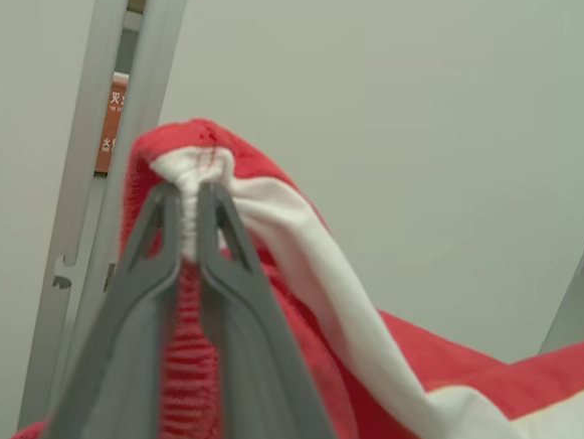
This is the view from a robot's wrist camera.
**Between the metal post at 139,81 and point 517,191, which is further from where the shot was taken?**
point 517,191

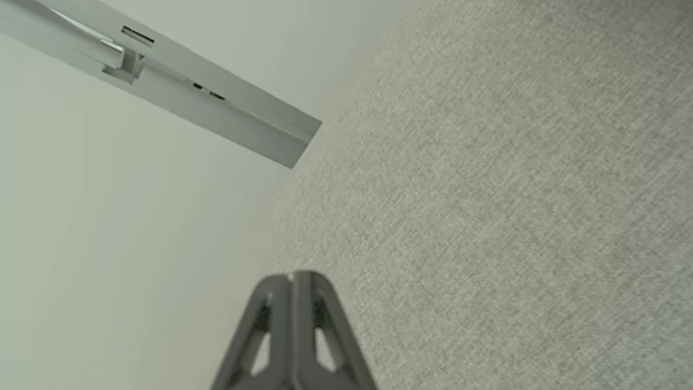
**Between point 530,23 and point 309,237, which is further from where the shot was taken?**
point 309,237

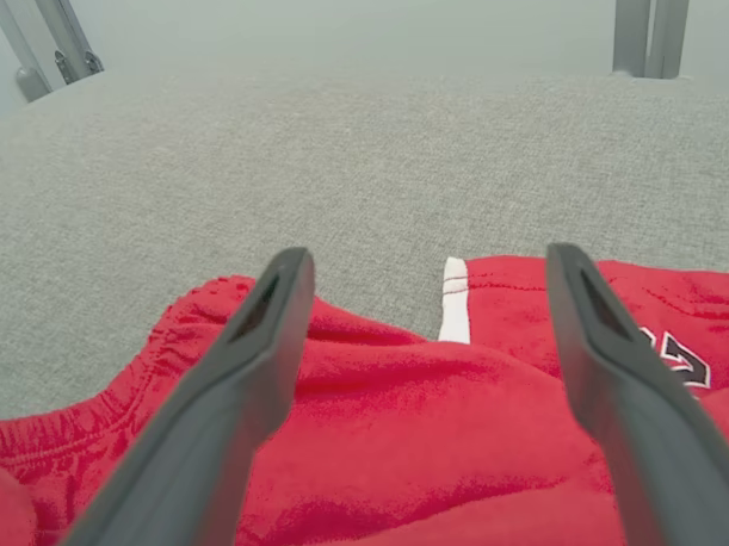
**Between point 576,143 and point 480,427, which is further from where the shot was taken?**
point 576,143

